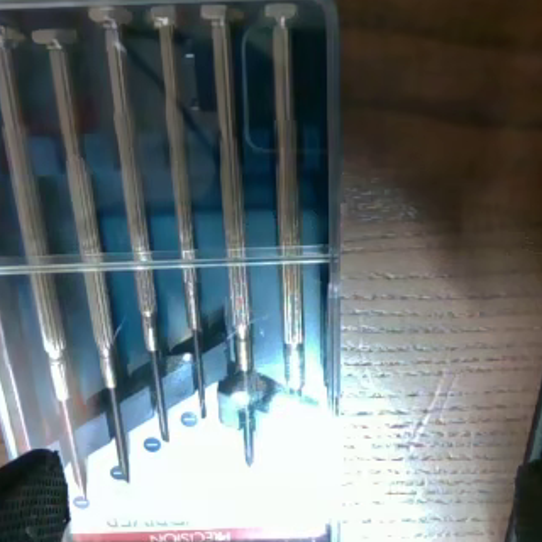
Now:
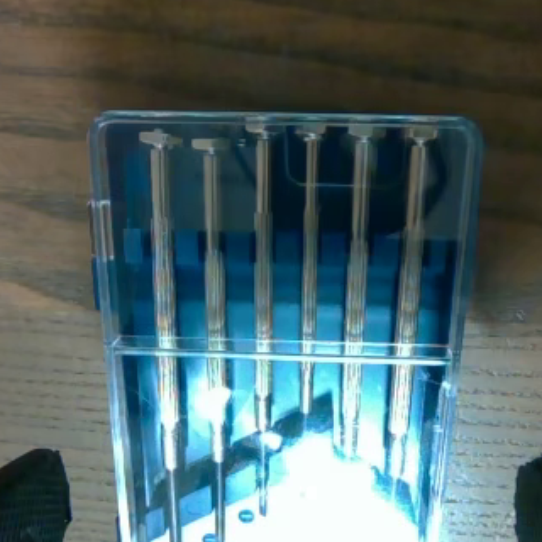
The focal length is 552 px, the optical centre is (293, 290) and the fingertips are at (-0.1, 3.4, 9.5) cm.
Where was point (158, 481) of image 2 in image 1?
[52, 415]
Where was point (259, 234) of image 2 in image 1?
[121, 137]
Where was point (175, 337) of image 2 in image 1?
[47, 255]
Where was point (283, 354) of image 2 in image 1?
[162, 263]
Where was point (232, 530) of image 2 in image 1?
[137, 460]
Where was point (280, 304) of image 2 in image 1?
[153, 212]
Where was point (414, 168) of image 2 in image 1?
[277, 52]
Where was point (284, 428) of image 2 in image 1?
[177, 347]
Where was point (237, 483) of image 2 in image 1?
[134, 409]
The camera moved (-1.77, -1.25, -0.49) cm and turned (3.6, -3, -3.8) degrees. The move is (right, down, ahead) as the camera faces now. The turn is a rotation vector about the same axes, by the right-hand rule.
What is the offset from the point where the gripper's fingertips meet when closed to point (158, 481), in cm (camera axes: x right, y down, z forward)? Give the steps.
Match in image 1: (52, 415)
Lens distortion: small
With the camera's turn undone = (52, 415) rotated by (-3.6, 3, 3.8) degrees = (74, 434)
Disparity in x = 74 - 158 = -84 px
Pixels from centre = 74 - 293 = -219 px
Depth = (focal length * move right - pixels from centre * move ahead) / disparity = (552 * (-1.77) - (-219) * (-0.49)) / (-84) = (-977.04 - 107.31) / (-84) = -1084.35 / (-84) = 12.9 cm
Right of the camera = (x - centre x) * depth / focal length = (158 - 293) * 12.9 / 552 = -3.2 cm
Down from the camera = (y - centre y) * depth / focal length = (481 - 290) * 12.9 / 552 = 4.5 cm
From the fingertips = (right, down, depth) - fingertips = (-3.2, 4.5, 12.9) - (-0.1, 3.4, 9.5) = (-3.1, 1.1, 3.4) cm
Between the fingers? no
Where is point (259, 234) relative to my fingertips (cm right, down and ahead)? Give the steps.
Match in image 1: (121, 137)
Lens distortion: small
With the camera's turn undone = (121, 137) rotated by (-3.6, 3, 3.8) degrees = (164, 166)
Disparity in x = 164 - 259 = -95 px
Pixels from centre = 164 - 293 = -129 px
Depth = (focal length * move right - pixels from centre * move ahead) / disparity = (552 * (-1.77) - (-129) * (-0.49)) / (-95) = (-977.04 - 63.21) / (-95) = -1040.25 / (-95) = 10.9 cm
Right of the camera = (x - centre x) * depth / focal length = (259 - 293) * 10.9 / 552 = -0.7 cm
Down from the camera = (y - centre y) * depth / focal length = (234 - 290) * 10.9 / 552 = -1.1 cm
From the fingertips = (right, down, depth) - fingertips = (-0.7, -1.1, 10.9) - (-0.1, 3.4, 9.5) = (-0.6, -4.5, 1.4) cm
Between the fingers? no
